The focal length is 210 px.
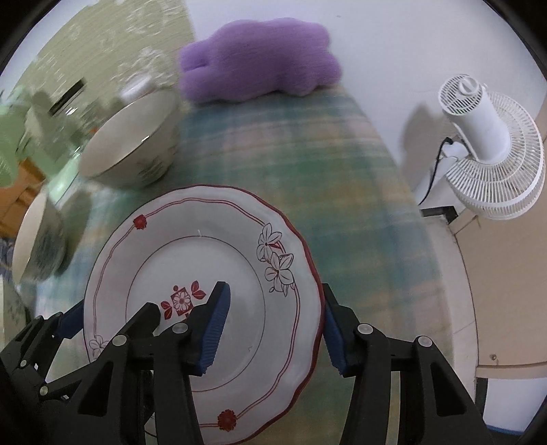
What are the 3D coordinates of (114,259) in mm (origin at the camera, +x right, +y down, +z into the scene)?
(-122, 20, 130)

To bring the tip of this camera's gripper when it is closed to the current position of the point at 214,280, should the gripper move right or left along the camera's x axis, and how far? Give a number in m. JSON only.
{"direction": "left", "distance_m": 0.040}

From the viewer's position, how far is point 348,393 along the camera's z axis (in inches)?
4.16

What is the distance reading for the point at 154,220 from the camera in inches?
5.59

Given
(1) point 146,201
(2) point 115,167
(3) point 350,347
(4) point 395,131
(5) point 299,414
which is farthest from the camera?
(4) point 395,131

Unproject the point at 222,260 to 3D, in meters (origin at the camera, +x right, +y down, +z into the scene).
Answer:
(-0.034, 0.018, 0.140)

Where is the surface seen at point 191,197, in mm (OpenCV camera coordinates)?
(-58, -26, 141)

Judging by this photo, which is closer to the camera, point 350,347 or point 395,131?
point 350,347

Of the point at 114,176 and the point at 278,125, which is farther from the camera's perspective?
the point at 278,125

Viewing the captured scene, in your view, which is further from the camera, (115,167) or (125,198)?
(125,198)

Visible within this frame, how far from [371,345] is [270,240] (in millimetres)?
80

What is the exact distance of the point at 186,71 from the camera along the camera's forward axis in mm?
217

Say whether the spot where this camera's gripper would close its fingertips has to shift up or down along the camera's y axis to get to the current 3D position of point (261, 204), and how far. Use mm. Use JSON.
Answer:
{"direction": "up", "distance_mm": 55}

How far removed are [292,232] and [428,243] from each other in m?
0.12

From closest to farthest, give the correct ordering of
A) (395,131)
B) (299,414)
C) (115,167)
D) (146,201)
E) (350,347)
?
(350,347)
(299,414)
(115,167)
(146,201)
(395,131)

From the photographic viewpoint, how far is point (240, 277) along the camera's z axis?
5.24 inches

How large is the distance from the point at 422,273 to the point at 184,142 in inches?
11.02

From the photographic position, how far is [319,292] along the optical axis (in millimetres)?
98

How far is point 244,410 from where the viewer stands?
0.264ft

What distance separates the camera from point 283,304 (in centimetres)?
10.7

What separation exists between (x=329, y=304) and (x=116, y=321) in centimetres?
15.0

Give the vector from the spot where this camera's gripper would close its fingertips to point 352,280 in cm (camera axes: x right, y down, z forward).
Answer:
(5.6, -0.4, 1.0)

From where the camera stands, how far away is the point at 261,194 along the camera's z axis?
176 millimetres

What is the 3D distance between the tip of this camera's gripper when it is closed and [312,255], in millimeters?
41

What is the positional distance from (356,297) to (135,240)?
17.0cm

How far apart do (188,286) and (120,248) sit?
0.07 metres

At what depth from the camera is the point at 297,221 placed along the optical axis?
163 mm
